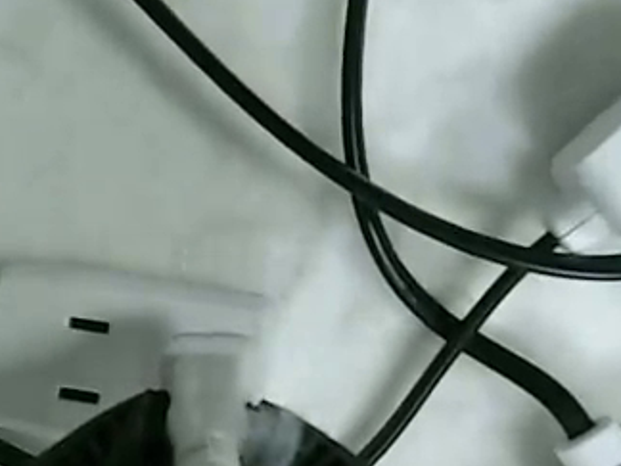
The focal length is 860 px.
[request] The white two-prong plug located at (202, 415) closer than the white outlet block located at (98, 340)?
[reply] Yes
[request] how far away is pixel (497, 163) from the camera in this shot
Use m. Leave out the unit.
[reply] 0.163
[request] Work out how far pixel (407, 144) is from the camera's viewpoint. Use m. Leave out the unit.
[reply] 0.162
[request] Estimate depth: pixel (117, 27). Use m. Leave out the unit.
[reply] 0.160
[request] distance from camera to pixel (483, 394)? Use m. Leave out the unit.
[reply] 0.161
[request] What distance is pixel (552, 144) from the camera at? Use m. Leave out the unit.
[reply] 0.164
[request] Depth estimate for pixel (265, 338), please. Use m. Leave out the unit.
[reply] 0.159
